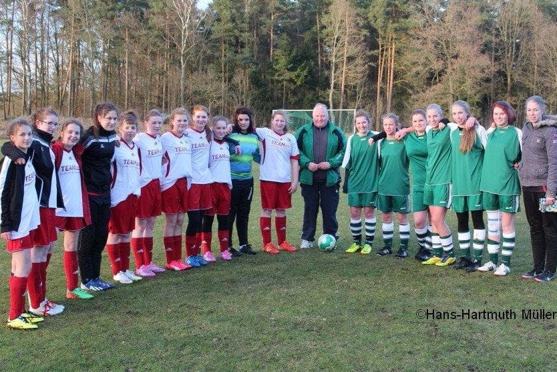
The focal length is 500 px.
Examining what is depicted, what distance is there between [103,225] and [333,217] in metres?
3.35

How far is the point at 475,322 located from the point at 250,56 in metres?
39.1

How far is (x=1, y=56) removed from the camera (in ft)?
124

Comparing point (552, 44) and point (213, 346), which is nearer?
point (213, 346)

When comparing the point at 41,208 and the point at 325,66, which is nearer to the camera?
the point at 41,208

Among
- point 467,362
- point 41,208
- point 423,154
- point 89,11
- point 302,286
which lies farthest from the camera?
point 89,11

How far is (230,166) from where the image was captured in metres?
6.80

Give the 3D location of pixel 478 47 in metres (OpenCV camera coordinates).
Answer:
(15.67, -10.86, 39.27)

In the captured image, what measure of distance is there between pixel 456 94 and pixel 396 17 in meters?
8.76

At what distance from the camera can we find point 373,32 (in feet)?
145

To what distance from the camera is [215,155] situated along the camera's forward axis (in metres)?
6.50

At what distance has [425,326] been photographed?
4.24m

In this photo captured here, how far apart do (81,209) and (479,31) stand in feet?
140

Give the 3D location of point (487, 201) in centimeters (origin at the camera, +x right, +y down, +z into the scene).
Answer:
(241, 18, 577)

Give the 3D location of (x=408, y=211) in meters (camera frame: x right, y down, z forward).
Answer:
(1.74, 0.34, 6.69)

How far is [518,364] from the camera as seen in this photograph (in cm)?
350

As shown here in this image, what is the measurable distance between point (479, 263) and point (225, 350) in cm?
362

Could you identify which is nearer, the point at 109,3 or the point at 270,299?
the point at 270,299

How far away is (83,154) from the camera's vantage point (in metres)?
5.15

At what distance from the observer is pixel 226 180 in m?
6.53

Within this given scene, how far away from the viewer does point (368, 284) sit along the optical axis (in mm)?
5453

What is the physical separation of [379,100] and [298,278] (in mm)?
40054

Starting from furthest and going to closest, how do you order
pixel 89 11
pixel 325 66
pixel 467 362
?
pixel 325 66 → pixel 89 11 → pixel 467 362
